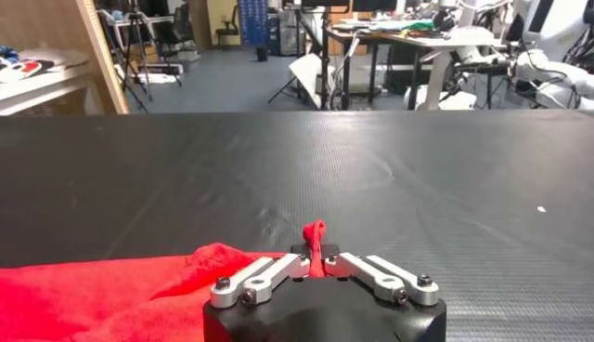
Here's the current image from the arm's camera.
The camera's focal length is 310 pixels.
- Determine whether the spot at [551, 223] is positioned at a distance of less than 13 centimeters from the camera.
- No.
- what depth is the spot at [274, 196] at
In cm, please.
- Around 29 centimeters.
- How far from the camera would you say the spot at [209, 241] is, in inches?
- Around 10 inches.
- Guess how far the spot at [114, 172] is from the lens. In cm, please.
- Around 34 centimeters.
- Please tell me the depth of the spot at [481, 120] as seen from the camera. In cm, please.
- Around 45 centimeters.
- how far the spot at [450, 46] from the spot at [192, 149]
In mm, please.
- Around 1262 millimeters.
